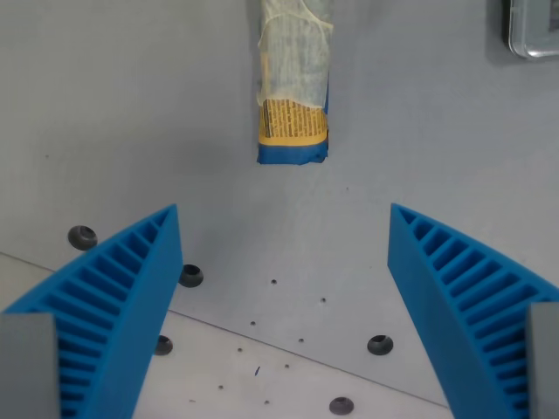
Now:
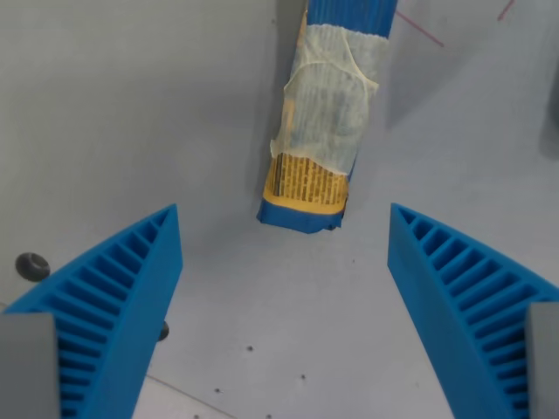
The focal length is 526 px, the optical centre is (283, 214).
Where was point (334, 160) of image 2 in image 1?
[309, 96]
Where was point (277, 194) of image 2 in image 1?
[268, 135]
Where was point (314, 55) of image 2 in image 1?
[275, 10]
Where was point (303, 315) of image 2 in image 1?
[313, 244]
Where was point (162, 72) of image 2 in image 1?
[157, 51]
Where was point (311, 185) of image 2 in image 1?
[294, 122]
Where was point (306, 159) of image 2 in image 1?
[286, 100]
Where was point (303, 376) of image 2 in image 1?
[323, 299]
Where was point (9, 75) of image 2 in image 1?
[36, 76]
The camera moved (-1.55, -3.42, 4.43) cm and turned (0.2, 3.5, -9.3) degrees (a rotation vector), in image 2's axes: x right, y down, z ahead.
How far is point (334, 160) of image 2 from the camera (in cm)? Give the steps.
Same point in image 1: (309, 96)
Lens distortion: small
Corrected for the turn = (309, 96) rotated by (-0.2, -3.5, 9.3) degrees = (295, 101)
Disparity in y = 101 - 160 = -59 px
Pixels from centre = 101 - 214 = -113 px
Depth = (focal length * move down - pixels from centre * move ahead) / disparity = (526 * (-3.42) - (-113) * 4.43) / (-59) = (-1798.92 - (-500.59)) / (-59) = -1298.33 / (-59) = 22.0 cm
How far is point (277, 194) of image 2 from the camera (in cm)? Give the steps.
Same point in image 1: (268, 135)
Lens distortion: small
Corrected for the turn = (268, 135) rotated by (-0.2, -3.5, 9.3) degrees = (249, 133)
Disparity in y = 133 - 194 = -61 px
Pixels from centre = 133 - 214 = -81 px
Depth = (focal length * move down - pixels from centre * move ahead) / disparity = (526 * (-3.42) - (-81) * 4.43) / (-61) = (-1798.92 - (-358.83)) / (-61) = -1440.09 / (-61) = 23.6 cm
